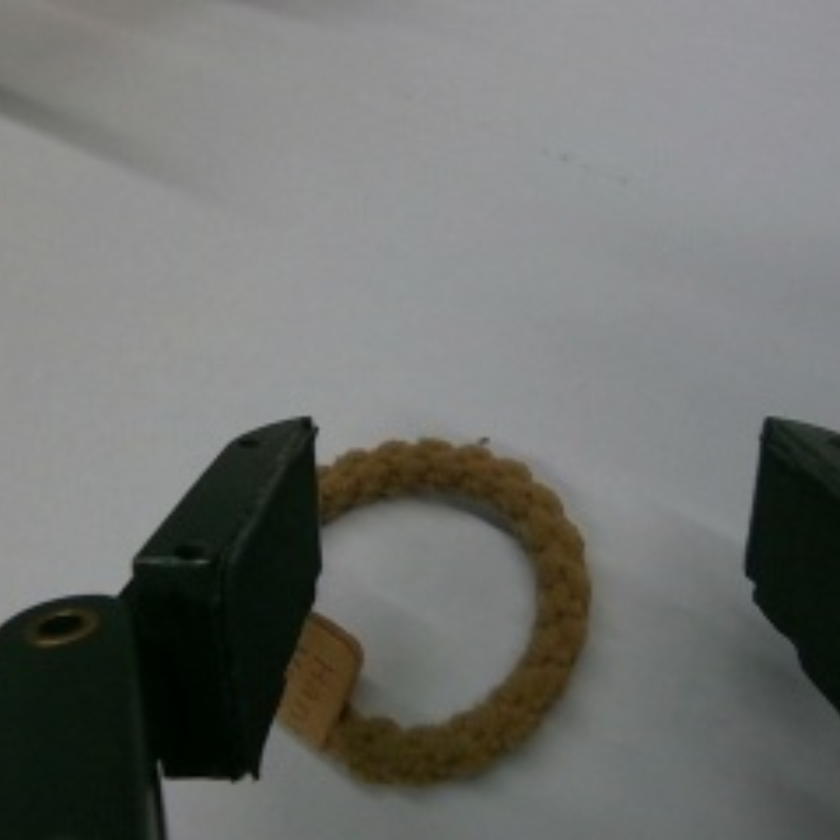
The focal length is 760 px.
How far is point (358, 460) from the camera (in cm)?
13.4
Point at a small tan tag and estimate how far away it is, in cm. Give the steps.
Pixel: (327, 663)
Edge pixels: (295, 734), (341, 628)
Size in the image = sqrt((341 - 295)^2 + (734 - 628)^2) = 116 px
Real size: about 1.7 cm
Distance = focal length * real size / size in the image = 760 * 1.7 / 116 = 11.1 cm
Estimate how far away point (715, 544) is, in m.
0.12
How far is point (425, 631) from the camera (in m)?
0.12
